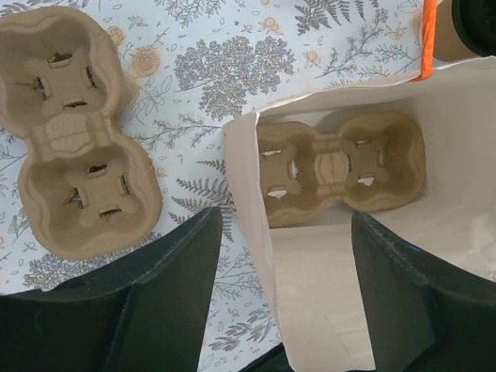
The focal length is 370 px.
Prompt: Assuming grippers parked at each side edge of the image and the closer one picks things up, will the right gripper pick up the brown cardboard cup carrier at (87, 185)?
Response: No.

Prompt: A person stands in front of the camera, facing it. Which of their hands, right or left, is nearer to the brown cardboard cup carrier?
Response: Right.

